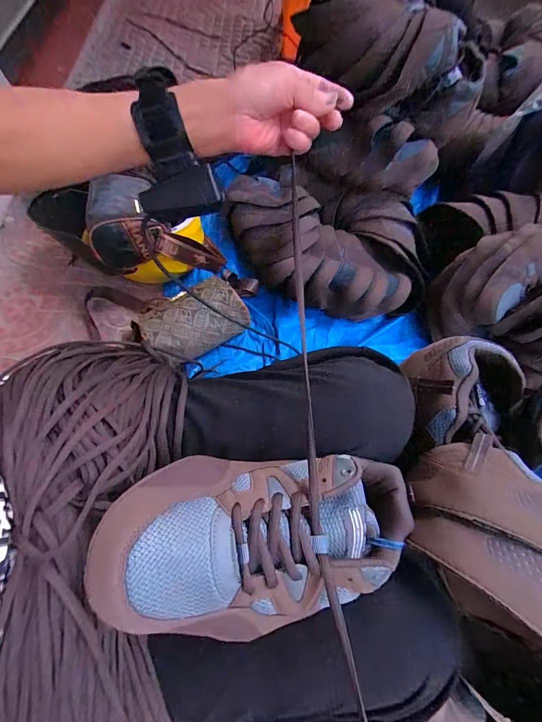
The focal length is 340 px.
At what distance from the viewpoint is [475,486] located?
0.250 meters

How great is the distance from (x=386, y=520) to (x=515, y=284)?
546 millimetres

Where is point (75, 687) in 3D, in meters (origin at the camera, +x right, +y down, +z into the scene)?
(-0.129, 0.216, 0.222)

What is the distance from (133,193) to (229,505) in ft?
2.220

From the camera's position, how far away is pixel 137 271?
718mm

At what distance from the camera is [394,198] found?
0.750 metres

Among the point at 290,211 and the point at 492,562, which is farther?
the point at 290,211

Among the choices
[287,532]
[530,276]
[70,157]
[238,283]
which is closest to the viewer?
[287,532]

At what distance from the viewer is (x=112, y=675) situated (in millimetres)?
228

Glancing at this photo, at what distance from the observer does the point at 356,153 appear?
767 mm

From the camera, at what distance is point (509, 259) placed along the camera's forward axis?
616mm

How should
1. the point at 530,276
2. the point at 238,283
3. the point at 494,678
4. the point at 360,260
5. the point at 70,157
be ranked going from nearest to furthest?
the point at 70,157
the point at 494,678
the point at 530,276
the point at 360,260
the point at 238,283

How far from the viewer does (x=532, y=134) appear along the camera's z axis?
74.7 cm

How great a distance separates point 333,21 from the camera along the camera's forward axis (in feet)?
2.050

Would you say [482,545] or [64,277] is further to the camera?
[64,277]

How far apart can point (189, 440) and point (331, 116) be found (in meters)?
0.315

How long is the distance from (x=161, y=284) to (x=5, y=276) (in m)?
0.381

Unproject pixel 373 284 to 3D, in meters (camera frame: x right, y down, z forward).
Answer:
(0.228, -0.171, 0.745)

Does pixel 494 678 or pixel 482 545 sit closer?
pixel 482 545

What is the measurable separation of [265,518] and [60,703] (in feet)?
0.594

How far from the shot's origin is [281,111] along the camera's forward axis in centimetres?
28.4

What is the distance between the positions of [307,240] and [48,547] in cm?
67.5

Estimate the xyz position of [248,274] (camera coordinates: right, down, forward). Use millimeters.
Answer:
(-53, -207, 803)
